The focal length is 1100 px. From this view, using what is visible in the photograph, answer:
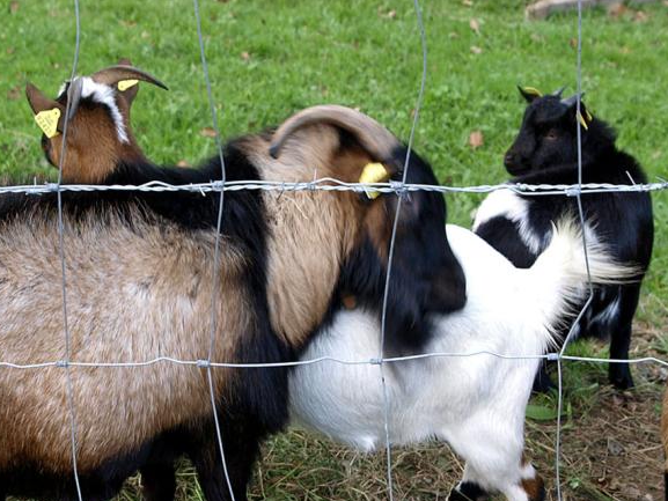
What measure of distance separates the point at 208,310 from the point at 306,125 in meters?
0.65

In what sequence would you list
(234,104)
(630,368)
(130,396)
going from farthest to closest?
1. (234,104)
2. (630,368)
3. (130,396)

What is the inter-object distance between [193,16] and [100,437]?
5.09 m

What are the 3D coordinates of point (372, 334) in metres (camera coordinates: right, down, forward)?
(0.12, 0.27, 3.46)

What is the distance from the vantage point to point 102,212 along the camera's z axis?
329cm

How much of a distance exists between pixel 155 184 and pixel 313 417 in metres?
1.07

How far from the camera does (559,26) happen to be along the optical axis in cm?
791

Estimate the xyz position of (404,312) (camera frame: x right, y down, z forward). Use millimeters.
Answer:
(216, 191, 3346)

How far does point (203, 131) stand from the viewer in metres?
6.32

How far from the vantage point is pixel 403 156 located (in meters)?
3.27

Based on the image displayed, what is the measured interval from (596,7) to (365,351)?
18.9ft

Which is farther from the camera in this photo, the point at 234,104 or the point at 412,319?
the point at 234,104

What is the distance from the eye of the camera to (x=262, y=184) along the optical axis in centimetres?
254

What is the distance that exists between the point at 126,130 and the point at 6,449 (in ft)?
4.02

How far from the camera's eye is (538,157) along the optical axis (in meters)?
4.64

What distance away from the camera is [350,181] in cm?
341

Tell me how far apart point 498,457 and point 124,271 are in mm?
1353

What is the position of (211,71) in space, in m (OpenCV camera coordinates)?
(-0.77, -1.13, 6.99)

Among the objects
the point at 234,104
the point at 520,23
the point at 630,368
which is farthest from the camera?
the point at 520,23

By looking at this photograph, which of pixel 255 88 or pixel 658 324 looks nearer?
pixel 658 324

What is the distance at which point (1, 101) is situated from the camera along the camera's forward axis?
22.1ft

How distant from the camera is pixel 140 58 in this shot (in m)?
7.16

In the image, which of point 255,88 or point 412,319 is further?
point 255,88
